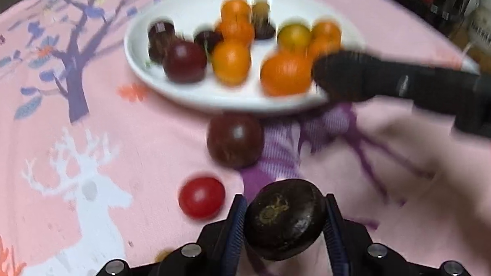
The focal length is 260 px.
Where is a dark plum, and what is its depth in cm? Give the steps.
Position in the image: (235, 140)
Opposite edges: (206, 139), (263, 144)
Size in pixels = sqrt((263 - 206)^2 + (144 - 139)^2) = 57 px
Real size: about 3.9 cm
Depth = focal length * real size / size in pixels = 260 * 3.9 / 57 = 17.8 cm
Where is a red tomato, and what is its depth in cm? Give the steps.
Position in the image: (202, 197)
Opposite edges: (202, 174), (202, 221)
Size in pixels = 221 - 174 = 47 px
Real size: about 2.8 cm
Depth = focal length * real size / size in pixels = 260 * 2.8 / 47 = 15.5 cm
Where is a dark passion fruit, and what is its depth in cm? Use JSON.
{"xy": [286, 224], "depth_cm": 10.3}
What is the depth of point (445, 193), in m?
0.20
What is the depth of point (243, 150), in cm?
16.8
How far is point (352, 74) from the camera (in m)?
0.12
